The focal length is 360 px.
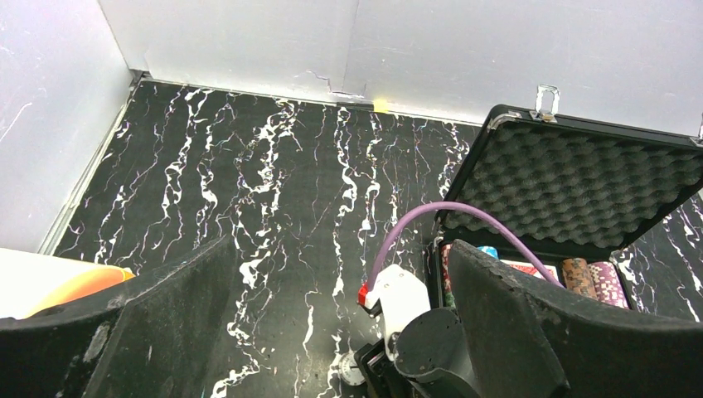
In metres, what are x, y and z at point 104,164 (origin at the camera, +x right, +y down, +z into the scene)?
(-0.373, -0.059, 0.551)

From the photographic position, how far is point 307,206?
0.566 meters

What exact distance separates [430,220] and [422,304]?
0.899 feet

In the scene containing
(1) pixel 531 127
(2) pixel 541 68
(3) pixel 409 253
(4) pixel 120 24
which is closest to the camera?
(1) pixel 531 127

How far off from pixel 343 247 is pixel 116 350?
0.467m

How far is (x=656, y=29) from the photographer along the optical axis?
570mm

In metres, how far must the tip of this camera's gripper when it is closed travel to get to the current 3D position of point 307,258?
0.379

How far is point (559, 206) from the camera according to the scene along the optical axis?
49.6 centimetres

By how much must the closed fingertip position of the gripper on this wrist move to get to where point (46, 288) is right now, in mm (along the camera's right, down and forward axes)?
(-196, 40, 86)

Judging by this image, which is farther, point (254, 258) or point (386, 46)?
point (386, 46)

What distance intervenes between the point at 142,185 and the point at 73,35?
234 mm

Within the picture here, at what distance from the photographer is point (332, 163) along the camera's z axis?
615mm

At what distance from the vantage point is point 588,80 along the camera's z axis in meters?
0.655

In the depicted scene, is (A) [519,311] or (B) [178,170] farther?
(B) [178,170]

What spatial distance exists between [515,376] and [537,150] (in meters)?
0.395

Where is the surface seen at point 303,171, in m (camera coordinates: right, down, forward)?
(-0.070, -0.052, 0.599)

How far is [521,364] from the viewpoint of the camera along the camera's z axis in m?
0.089

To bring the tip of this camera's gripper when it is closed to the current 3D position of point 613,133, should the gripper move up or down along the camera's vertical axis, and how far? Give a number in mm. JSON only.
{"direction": "up", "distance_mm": 96}

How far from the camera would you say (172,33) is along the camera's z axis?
604mm

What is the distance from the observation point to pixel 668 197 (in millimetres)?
469

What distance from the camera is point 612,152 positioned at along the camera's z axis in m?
0.422

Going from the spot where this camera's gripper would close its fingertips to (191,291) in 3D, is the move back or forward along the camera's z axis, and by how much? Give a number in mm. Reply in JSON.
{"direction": "back", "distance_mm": 41}

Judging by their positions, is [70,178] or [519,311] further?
[70,178]

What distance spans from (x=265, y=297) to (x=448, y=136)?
45.2cm

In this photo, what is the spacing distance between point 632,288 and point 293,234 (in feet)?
1.804

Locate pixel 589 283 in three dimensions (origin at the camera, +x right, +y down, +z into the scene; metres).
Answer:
(0.352, 0.116, 0.511)

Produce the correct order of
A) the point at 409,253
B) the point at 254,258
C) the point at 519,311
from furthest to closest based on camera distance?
the point at 409,253, the point at 254,258, the point at 519,311
